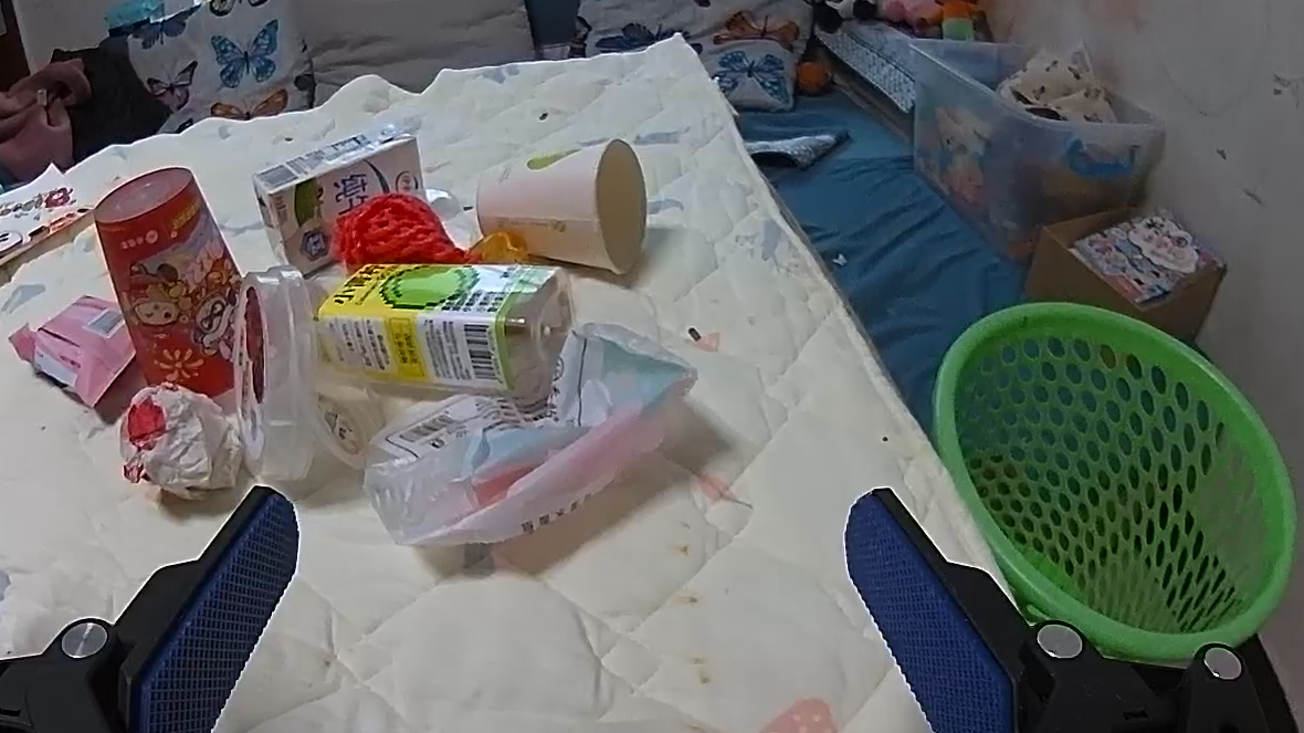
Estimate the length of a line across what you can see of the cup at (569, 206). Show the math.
True size ≈ 9.8 cm
Edges: (476, 206), (645, 206)
Size in pixels = 645 − 476 = 169 px
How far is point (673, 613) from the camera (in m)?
0.218
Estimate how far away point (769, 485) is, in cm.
26.2
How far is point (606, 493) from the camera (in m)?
0.265
